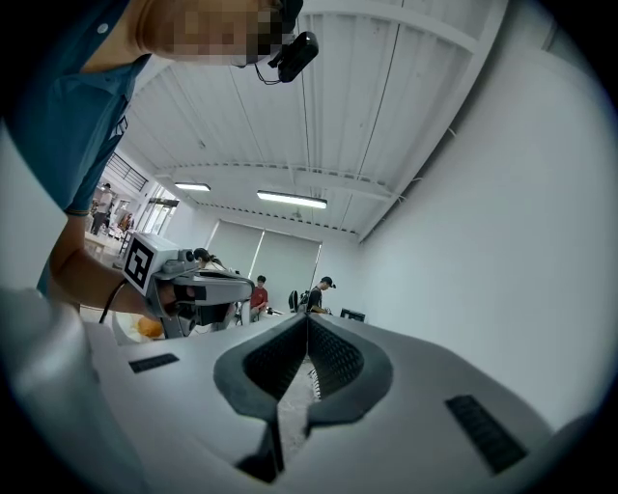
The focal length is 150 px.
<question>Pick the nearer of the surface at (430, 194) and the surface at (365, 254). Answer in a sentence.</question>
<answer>Depth-wise, of the surface at (430, 194) and the surface at (365, 254), the nearer is the surface at (430, 194).</answer>
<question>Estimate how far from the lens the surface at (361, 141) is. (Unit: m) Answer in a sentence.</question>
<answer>The estimated depth of the surface at (361, 141) from the camera is 1.36 m.</answer>
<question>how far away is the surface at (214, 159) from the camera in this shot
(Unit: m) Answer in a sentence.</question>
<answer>The surface at (214, 159) has a depth from the camera of 2.04 m.</answer>
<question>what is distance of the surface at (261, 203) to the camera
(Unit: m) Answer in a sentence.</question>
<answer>The picture puts the surface at (261, 203) at a depth of 3.30 m.</answer>
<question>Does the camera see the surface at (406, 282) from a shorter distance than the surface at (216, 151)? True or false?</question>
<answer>True</answer>
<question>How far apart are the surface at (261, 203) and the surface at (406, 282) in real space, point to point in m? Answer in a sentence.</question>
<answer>In the real scene, the surface at (261, 203) and the surface at (406, 282) are separated by 3.25 m, point to point.</answer>
